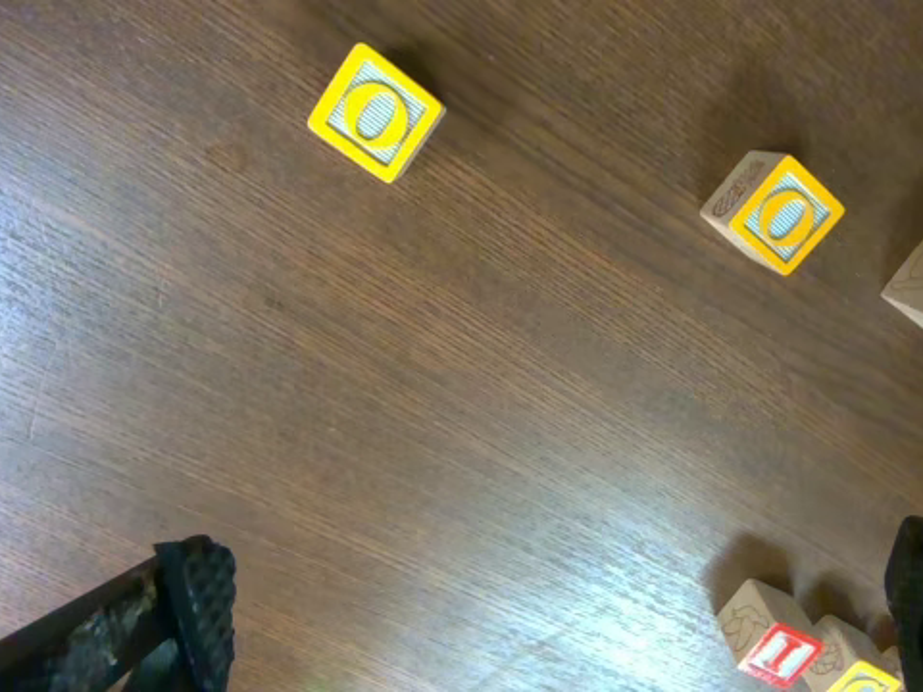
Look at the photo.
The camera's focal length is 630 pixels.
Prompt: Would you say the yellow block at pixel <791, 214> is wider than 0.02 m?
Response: Yes

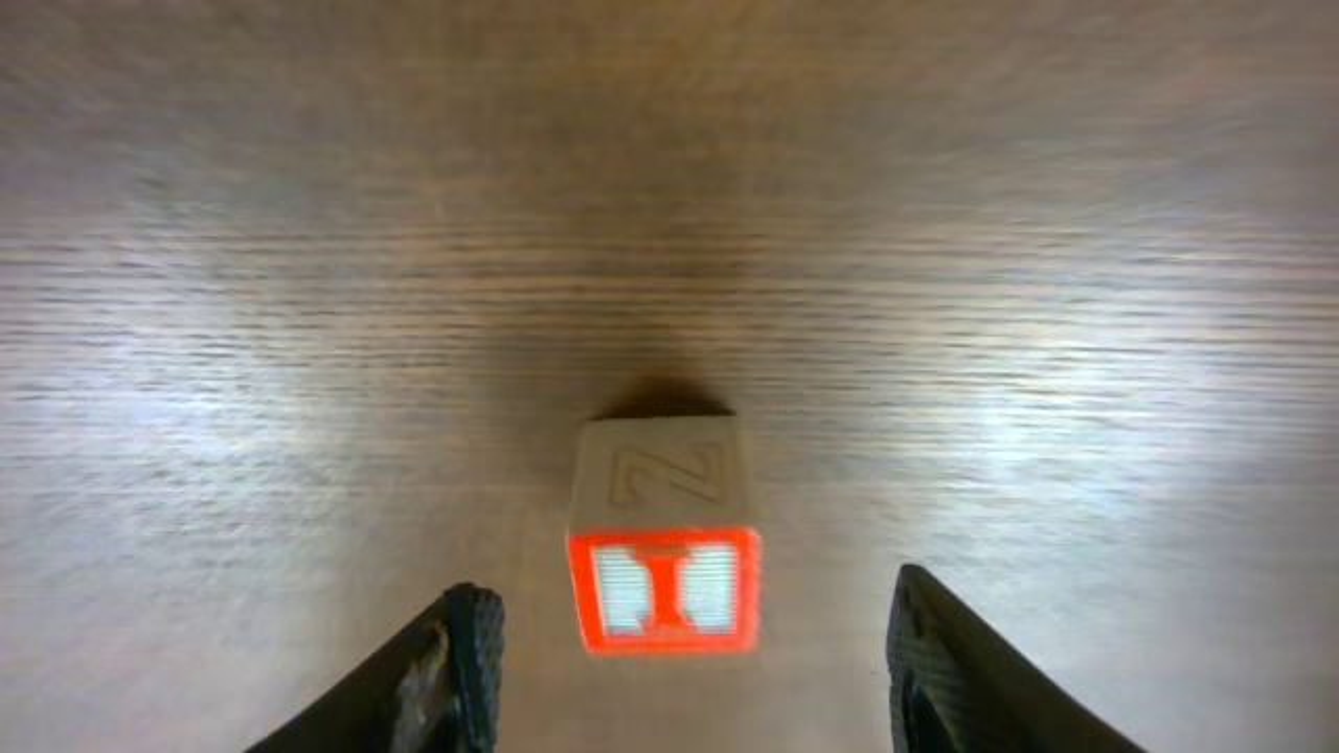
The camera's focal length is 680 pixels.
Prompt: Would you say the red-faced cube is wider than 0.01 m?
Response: Yes

